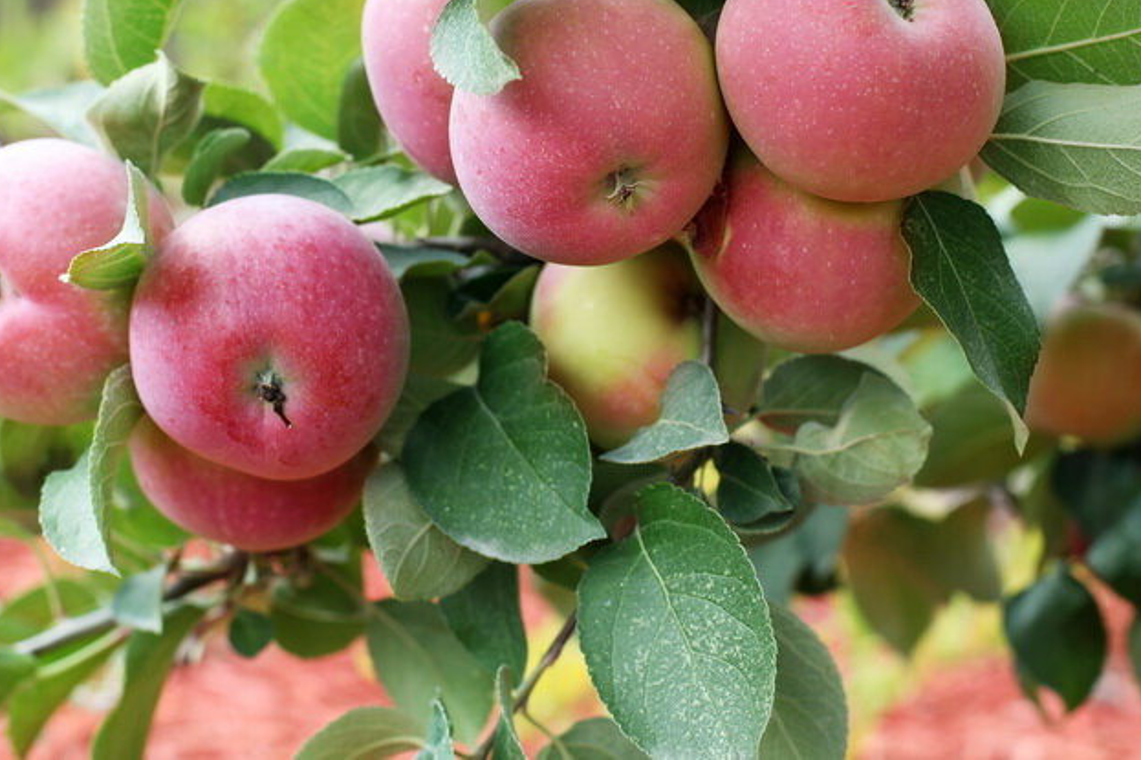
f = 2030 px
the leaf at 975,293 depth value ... 0.509 m
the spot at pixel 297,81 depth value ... 0.668 m
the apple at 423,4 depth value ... 0.552 m
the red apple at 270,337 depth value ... 0.536 m
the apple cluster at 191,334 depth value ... 0.529 m
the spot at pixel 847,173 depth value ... 0.493 m
